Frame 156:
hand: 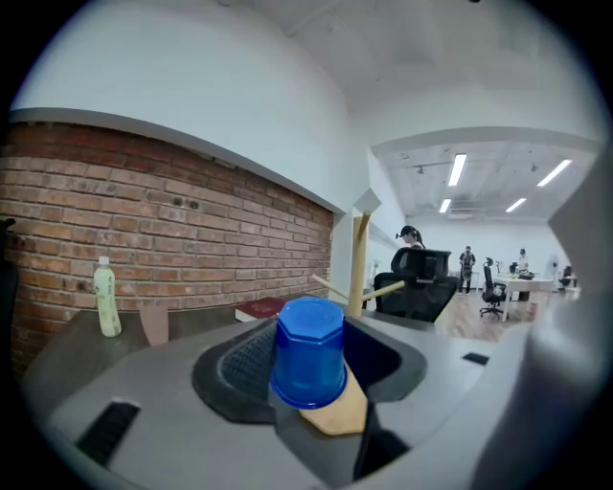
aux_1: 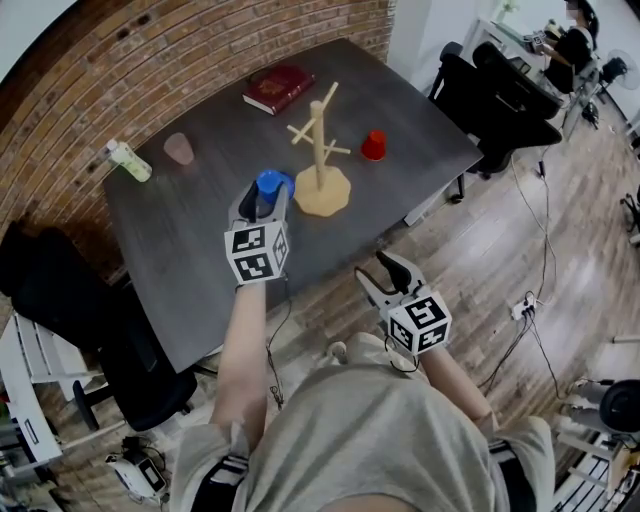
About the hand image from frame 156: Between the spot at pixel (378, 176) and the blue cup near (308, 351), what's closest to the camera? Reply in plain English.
In the comparison between the spot at pixel (378, 176) and the blue cup near (308, 351), the closer to the camera is the blue cup near (308, 351).
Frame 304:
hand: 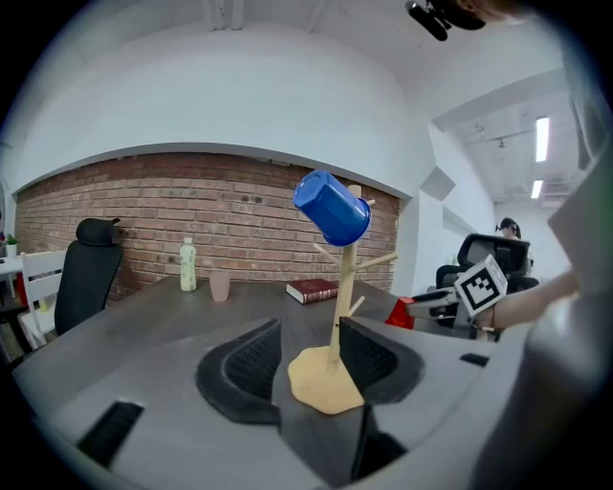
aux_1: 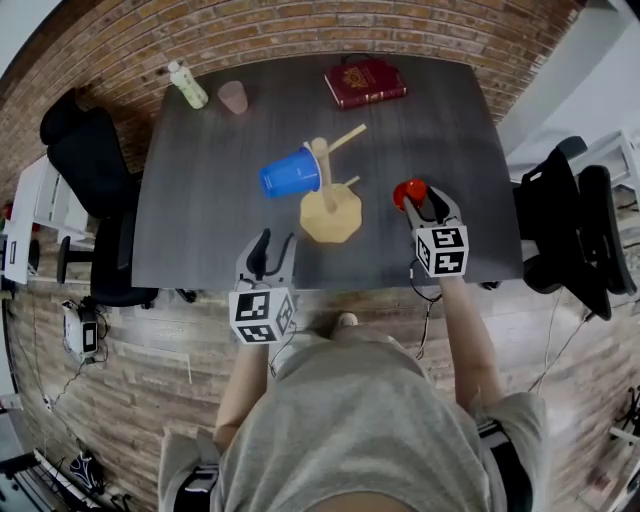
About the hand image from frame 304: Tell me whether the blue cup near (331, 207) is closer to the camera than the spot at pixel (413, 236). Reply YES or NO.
YES
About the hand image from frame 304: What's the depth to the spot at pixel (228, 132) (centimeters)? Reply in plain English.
The distance from the camera to the spot at pixel (228, 132) is 53.2 cm.
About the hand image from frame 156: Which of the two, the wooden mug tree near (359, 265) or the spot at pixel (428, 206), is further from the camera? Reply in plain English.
Comparing the wooden mug tree near (359, 265) with the spot at pixel (428, 206), the object at greater depth is the spot at pixel (428, 206).
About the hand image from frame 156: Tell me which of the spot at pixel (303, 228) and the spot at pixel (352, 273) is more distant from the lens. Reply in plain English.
Of the spot at pixel (303, 228) and the spot at pixel (352, 273), the one with the larger depth is the spot at pixel (303, 228).
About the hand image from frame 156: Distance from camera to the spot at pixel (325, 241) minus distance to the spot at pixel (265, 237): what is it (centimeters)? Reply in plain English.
Relative to the camera, the spot at pixel (325, 241) is deeper than the spot at pixel (265, 237) by 43.3 cm.
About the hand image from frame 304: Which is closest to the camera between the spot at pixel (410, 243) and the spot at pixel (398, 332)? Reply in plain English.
When the spot at pixel (410, 243) and the spot at pixel (398, 332) are compared by distance to the camera, the closer is the spot at pixel (398, 332).
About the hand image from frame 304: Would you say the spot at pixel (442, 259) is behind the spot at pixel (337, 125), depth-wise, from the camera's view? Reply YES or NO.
YES
